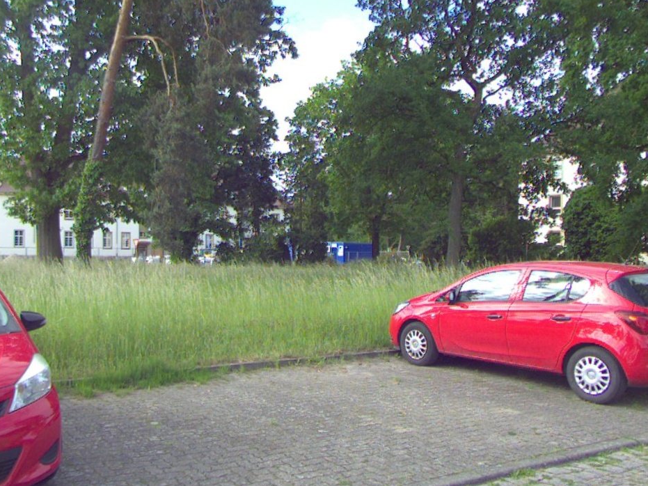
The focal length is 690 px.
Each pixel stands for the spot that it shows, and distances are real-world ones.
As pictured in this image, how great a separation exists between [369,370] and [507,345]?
1680 millimetres

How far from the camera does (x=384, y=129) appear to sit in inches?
1396

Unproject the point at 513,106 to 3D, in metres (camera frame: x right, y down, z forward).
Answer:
(7.97, -5.67, 31.45)

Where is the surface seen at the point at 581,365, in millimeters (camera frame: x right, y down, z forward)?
(2773, 1304, 8098)

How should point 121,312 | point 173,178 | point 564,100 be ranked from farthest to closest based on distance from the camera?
point 564,100, point 173,178, point 121,312

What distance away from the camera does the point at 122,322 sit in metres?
8.73

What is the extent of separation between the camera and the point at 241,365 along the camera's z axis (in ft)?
29.5

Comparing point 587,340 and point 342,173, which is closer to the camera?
point 587,340

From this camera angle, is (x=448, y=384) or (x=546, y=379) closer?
(x=448, y=384)

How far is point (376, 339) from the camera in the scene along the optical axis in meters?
10.8

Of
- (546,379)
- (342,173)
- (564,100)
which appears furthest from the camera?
(342,173)

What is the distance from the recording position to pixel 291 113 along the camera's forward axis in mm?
55004

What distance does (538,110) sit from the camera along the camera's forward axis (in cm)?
3214

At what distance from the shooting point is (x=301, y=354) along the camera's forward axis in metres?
9.68

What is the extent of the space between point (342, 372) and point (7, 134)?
26149 mm

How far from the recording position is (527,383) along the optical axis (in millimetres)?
8664

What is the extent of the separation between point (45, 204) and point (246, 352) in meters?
23.3

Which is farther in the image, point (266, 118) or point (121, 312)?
point (266, 118)

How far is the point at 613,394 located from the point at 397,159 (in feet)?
85.3

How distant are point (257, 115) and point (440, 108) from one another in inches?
1331

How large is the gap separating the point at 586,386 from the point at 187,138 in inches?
714

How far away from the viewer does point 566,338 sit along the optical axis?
823 centimetres

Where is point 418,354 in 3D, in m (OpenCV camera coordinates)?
(1.27, 1.50, 9.87)
